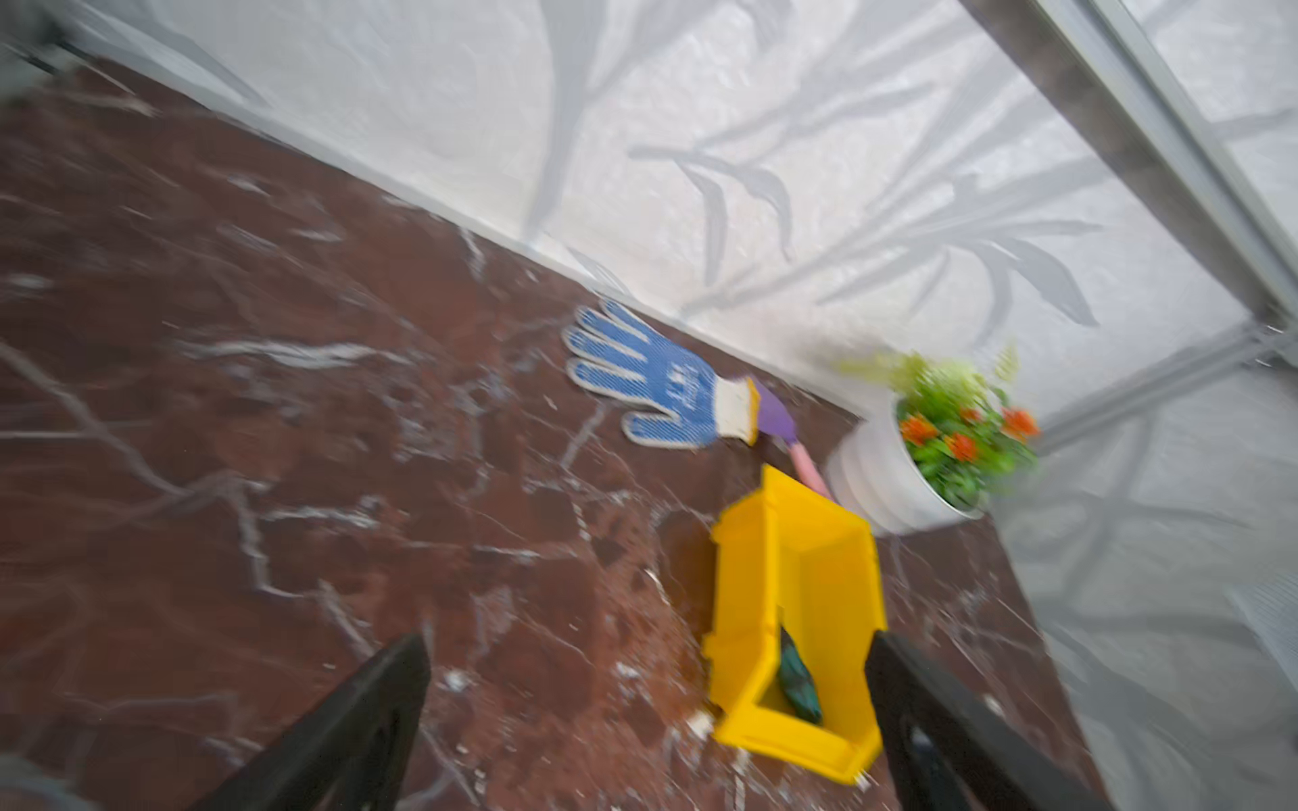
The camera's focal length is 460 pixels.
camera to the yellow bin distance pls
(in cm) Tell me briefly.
Maybe 42.9 cm.
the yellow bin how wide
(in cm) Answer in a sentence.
My estimate is 12.9 cm.
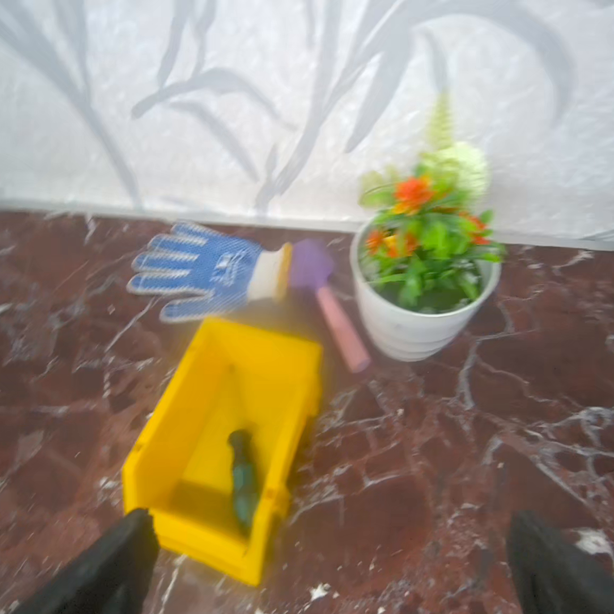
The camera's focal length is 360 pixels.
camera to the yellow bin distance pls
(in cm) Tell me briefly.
Maybe 40.2 cm.
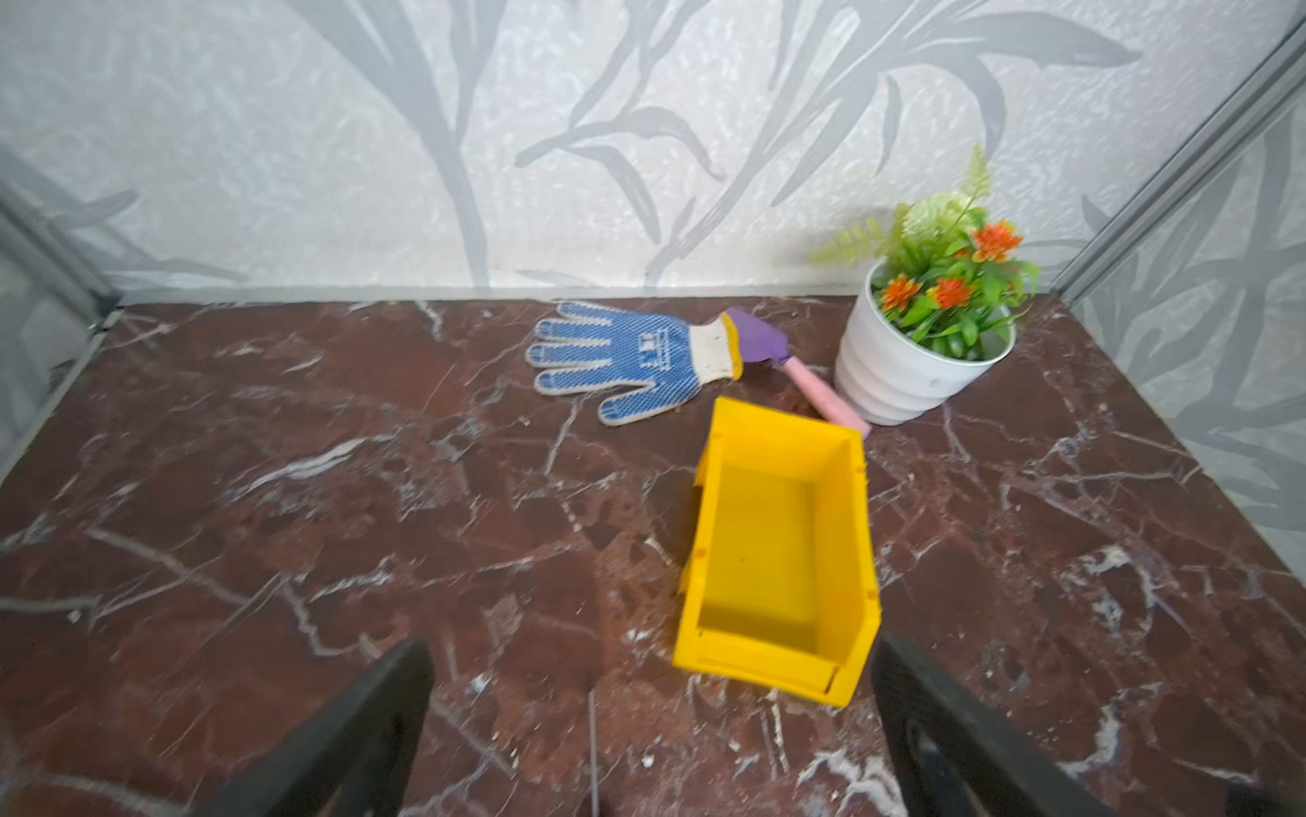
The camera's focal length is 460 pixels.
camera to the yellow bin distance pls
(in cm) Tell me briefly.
Maybe 37.6 cm.
